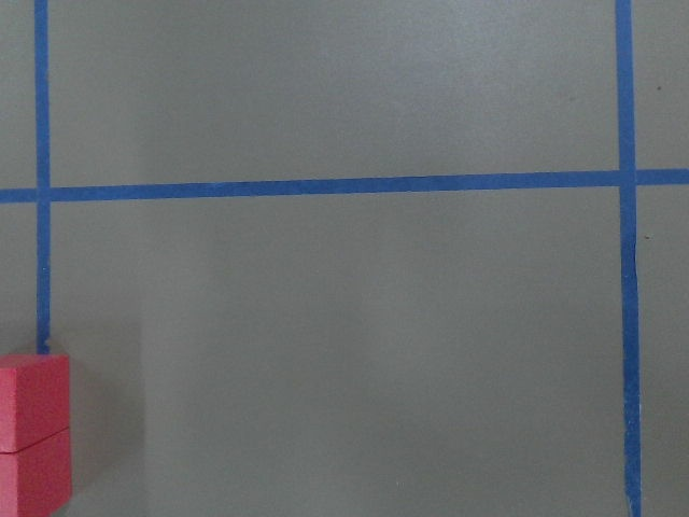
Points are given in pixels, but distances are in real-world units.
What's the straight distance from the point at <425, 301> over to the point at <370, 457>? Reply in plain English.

Estimated: 10.9 cm.

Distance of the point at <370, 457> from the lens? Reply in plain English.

Around 32.7 cm.

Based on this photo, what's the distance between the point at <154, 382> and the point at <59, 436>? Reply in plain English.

I get 7.2 cm.

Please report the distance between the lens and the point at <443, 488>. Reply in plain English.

It's about 32.3 cm away.

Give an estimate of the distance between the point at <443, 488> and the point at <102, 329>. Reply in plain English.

About 25.4 cm, straight-line.

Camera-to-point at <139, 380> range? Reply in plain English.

Close to 34.2 cm.

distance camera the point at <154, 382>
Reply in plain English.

Close to 34.1 cm.

